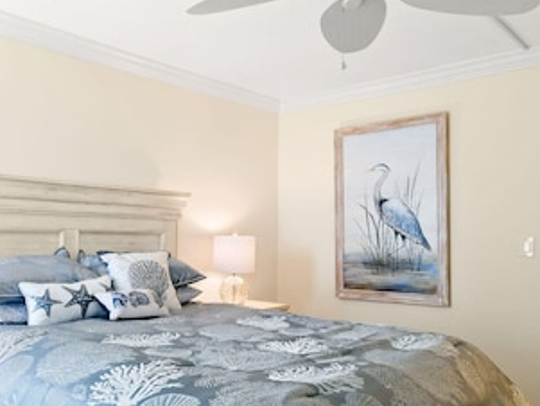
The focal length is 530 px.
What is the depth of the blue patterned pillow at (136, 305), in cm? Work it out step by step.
Edges: (94, 294), (168, 313)
Physical size: about 38.2 cm
Size in the image = sqrt((168 - 94)^2 + (313 - 294)^2) = 76 px
Depth = focal length * physical size / size in the image = 530 * 38.2 / 76 = 266.4 cm
